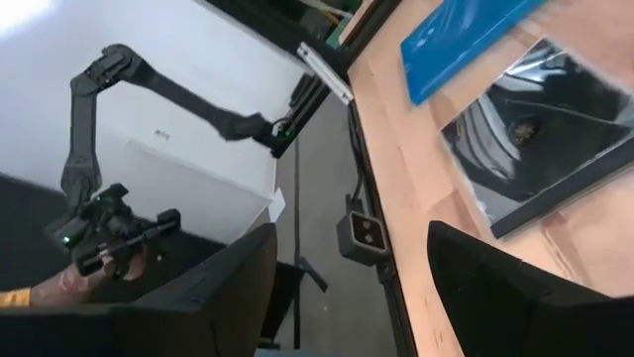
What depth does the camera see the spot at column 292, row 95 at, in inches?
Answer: 147.9 inches
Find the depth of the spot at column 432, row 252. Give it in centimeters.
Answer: 9.8 centimeters
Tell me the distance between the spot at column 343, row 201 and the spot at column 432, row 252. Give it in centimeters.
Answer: 211.6 centimeters
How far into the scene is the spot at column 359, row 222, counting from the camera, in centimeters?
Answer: 34.4 centimeters
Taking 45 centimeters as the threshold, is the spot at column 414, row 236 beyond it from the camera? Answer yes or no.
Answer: no
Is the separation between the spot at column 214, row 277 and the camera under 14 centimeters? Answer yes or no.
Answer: yes
